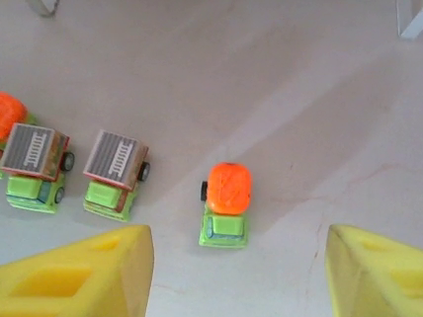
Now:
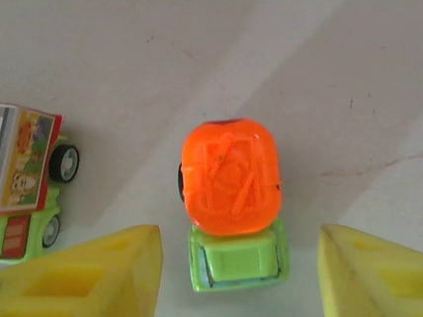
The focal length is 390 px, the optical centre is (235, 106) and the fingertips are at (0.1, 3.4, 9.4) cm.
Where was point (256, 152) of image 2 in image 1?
[242, 179]
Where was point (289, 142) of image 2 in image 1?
[257, 179]
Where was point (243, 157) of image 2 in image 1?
[237, 180]
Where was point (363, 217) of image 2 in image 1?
[286, 224]
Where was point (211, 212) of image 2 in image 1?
[219, 201]
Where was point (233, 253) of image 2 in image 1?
[224, 221]
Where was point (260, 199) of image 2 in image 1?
[240, 199]
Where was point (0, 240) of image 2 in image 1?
[117, 200]
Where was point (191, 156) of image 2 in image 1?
[214, 175]
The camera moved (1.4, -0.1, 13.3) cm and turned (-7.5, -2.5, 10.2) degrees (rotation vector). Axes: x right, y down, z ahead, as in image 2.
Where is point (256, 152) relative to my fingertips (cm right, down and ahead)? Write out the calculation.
Match in image 1: (242, 179)
Lens distortion: small
Without the rotation = (242, 179) rotated by (7.5, 2.5, -10.2) degrees = (267, 124)
Parallax in y = 124 - 152 = -28 px
Pixels from centre = 124 - 106 = 18 px
Depth = (focal length * move down - pixels from centre * move ahead) / parallax = (390 * (-0.1) - 18 * 13.3) / (-28) = (-39 - 239.4) / (-28) = -278.4 / (-28) = 9.9 cm
Right of the camera = (x - centre x) * depth / focal length = (256 - 235) * 9.9 / 390 = 0.5 cm
Down from the camera = (y - centre y) * depth / focal length = (152 - 106) * 9.9 / 390 = 1.2 cm
Offset = (right, down, depth) - fingertips = (0.5, 1.2, 9.9) - (0.1, 3.4, 9.4) = (0.4, -2.2, 0.5) cm
Between the fingers? maybe
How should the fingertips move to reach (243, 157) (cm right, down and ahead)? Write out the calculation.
Match in image 1: (237, 180)
Lens distortion: small
Without the rotation = (237, 180) rotated by (7.5, 2.5, -10.2) degrees = (262, 125)
Parallax in y = 125 - 157 = -32 px
Pixels from centre = 125 - 106 = 19 px
Depth = (focal length * move down - pixels from centre * move ahead) / parallax = (390 * (-0.1) - 19 * 13.3) / (-32) = (-39 - 252.7) / (-32) = -291.7 / (-32) = 9.1 cm
Right of the camera = (x - centre x) * depth / focal length = (243 - 235) * 9.1 / 390 = 0.2 cm
Down from the camera = (y - centre y) * depth / focal length = (157 - 106) * 9.1 / 390 = 1.2 cm
Offset = (right, down, depth) - fingertips = (0.2, 1.2, 9.1) - (0.1, 3.4, 9.4) = (0.1, -2.2, -0.3) cm
Between the fingers? no
